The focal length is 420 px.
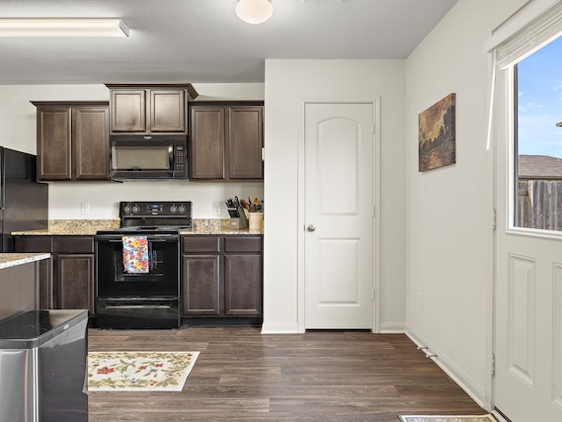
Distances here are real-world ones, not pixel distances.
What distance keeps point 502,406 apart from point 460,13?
235cm

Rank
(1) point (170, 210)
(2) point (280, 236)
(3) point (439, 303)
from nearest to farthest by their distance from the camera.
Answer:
(3) point (439, 303) → (2) point (280, 236) → (1) point (170, 210)

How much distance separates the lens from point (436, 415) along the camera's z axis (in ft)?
7.45

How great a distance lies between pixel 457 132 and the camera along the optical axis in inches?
109

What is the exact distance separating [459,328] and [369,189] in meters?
1.51

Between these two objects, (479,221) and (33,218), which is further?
(33,218)

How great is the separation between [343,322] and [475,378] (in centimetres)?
147

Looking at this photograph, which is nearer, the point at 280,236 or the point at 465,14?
the point at 465,14

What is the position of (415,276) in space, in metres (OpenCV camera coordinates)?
(1.14, 0.56, 3.59)

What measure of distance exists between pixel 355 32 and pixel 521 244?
2017 millimetres

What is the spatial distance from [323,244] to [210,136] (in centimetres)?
156

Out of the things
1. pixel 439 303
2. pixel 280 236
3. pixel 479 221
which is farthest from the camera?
pixel 280 236

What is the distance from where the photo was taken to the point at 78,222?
4.58 m

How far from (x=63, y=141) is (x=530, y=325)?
4.25m

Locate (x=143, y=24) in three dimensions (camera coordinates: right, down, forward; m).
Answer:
(-1.00, -1.36, 3.05)

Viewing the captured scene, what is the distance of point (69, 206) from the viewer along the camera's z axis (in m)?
4.59

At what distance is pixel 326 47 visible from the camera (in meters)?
3.54

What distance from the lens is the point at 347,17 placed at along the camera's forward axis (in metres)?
2.97

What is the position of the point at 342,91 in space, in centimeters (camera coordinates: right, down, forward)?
(56, -109, 385)

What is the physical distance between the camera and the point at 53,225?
15.0ft

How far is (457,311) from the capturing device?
276cm

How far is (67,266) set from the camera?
400cm
